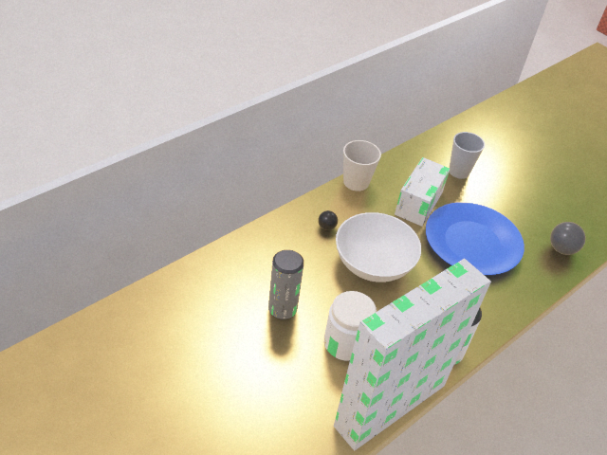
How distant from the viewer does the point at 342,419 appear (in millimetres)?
1083

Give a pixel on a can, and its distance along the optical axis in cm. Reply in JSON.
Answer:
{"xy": [285, 283], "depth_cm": 118.1}

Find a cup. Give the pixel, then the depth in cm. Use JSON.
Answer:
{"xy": [465, 154], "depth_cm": 150.7}

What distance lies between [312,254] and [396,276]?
0.18 meters

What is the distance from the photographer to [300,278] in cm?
118.8

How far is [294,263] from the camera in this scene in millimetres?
1174

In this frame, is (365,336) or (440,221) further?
(440,221)

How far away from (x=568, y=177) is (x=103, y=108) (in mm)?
1784

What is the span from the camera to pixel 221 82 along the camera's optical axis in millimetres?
2889

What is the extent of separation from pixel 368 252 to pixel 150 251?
513 millimetres

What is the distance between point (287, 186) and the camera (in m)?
1.80

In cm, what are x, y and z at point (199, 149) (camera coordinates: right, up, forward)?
(-21.8, 16.4, 148.6)

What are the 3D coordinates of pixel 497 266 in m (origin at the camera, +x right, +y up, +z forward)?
(0.377, -0.077, 1.377)

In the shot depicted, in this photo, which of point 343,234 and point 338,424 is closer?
point 338,424

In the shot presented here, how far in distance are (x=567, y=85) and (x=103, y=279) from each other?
1275mm

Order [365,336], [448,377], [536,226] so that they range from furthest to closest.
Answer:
1. [536,226]
2. [448,377]
3. [365,336]

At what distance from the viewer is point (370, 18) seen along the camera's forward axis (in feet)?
11.02

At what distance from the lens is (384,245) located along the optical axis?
1394mm

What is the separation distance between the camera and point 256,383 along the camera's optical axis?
1.16 m
